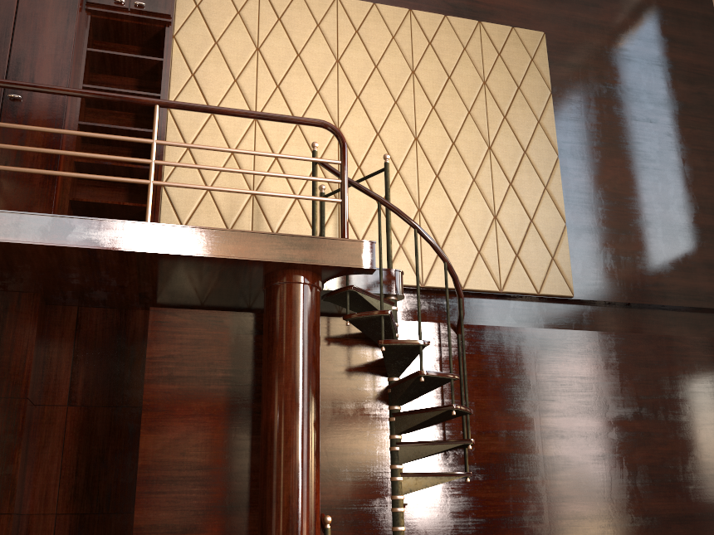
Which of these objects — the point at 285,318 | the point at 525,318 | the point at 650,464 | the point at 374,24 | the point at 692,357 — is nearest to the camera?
the point at 285,318

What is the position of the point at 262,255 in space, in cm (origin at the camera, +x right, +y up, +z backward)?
(-49, 6, -385)

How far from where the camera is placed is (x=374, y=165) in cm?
541

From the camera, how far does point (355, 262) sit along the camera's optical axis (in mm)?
3971

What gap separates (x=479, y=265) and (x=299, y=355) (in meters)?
2.00

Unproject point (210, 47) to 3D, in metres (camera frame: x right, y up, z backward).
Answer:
(-1.06, 1.59, -5.40)

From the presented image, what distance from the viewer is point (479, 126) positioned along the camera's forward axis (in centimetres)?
577

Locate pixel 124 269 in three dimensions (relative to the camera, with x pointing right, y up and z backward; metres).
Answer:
(-1.23, -0.01, -3.94)

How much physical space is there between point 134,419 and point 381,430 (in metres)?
1.49

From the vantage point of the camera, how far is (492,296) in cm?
542

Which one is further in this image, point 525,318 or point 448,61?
point 448,61

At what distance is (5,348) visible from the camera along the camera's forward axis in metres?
4.14

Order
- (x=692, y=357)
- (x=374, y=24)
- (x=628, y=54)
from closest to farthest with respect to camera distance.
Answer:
(x=692, y=357)
(x=374, y=24)
(x=628, y=54)

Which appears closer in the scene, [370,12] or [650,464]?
[650,464]

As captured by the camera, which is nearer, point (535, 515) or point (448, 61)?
point (535, 515)

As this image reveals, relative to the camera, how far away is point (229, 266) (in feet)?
12.8

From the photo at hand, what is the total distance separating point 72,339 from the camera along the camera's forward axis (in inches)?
176

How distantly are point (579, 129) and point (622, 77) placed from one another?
2.47 ft

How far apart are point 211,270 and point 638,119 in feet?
13.5

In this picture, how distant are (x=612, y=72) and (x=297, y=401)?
433cm

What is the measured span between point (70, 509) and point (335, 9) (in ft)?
13.2

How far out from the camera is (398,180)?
5.42 m

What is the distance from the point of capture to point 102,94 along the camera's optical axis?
3.96 m
